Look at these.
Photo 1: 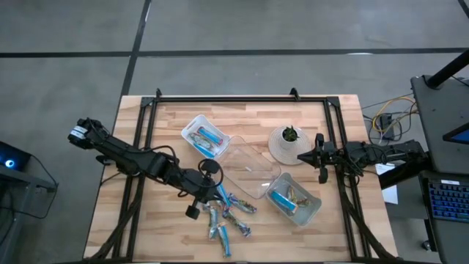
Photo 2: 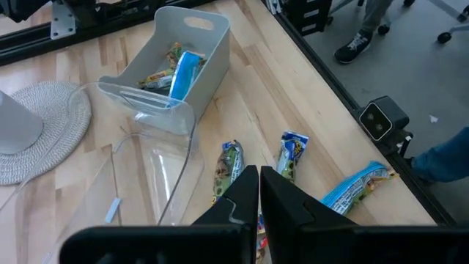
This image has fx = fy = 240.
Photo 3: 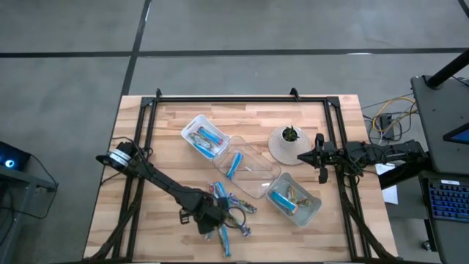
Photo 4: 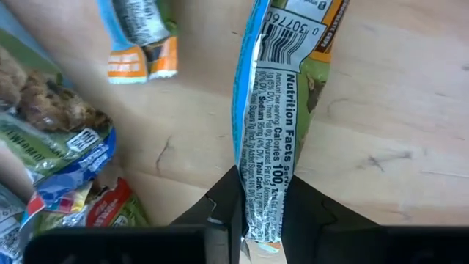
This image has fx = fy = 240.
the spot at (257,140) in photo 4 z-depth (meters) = 0.08
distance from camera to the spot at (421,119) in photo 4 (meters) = 0.10
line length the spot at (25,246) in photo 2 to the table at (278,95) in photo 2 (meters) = 0.41
